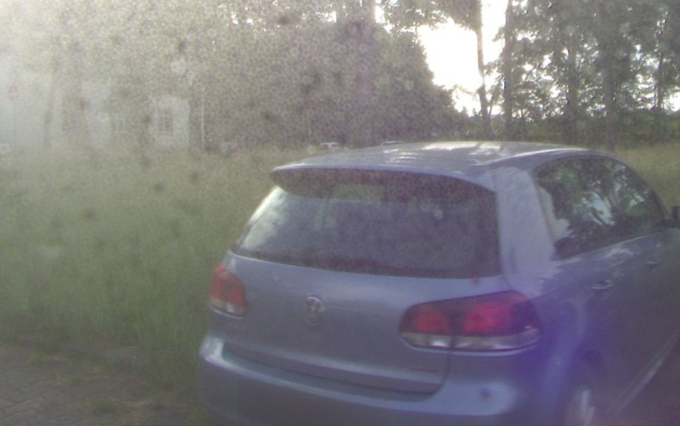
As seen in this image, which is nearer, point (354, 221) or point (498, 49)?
point (354, 221)

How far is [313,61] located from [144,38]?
7075 millimetres

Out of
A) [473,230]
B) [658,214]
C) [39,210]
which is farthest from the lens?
[39,210]

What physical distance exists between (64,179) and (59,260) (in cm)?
119

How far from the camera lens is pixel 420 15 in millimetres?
20472

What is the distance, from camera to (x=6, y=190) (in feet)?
25.8

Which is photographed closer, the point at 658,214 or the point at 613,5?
the point at 658,214

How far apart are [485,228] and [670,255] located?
204 cm

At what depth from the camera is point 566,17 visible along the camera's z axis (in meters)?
48.1

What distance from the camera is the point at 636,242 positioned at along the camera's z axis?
3681 millimetres

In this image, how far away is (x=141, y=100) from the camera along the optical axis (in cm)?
3027

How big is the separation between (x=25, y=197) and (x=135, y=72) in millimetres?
23797

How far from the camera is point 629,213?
3855mm

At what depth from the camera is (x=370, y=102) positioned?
71.6 ft

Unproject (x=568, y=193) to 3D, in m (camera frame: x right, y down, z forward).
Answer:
(1.03, -0.08, 3.19)

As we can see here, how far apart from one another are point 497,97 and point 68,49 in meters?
35.4

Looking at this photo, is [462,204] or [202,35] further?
[202,35]

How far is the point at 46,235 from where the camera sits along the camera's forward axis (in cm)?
617

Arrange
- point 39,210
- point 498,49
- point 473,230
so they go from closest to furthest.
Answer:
point 473,230 → point 39,210 → point 498,49

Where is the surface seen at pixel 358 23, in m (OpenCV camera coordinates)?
(0.59, -5.61, 22.07)

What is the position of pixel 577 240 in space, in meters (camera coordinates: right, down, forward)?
(1.08, 0.12, 3.21)

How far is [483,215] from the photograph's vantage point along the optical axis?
272 cm

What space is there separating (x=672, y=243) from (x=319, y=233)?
2.36 m
